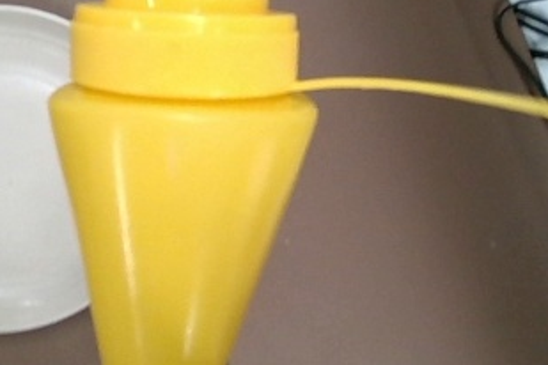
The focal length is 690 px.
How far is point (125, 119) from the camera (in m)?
0.098
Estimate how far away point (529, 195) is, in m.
0.517
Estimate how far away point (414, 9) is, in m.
0.489
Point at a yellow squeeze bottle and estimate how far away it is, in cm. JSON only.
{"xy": [181, 126], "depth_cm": 9.7}
